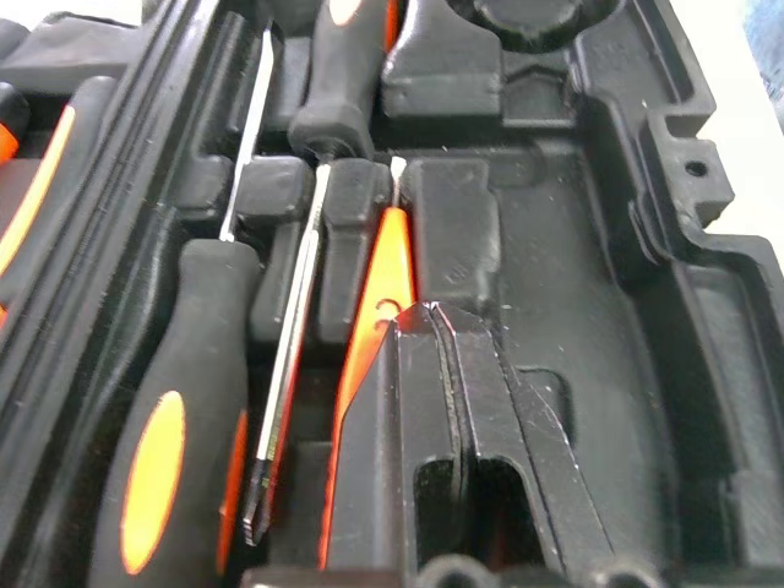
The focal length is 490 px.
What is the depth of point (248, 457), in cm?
10.1
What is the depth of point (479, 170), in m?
0.12
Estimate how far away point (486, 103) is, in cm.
13.9
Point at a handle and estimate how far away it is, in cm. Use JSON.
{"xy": [164, 533], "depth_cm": 8.5}
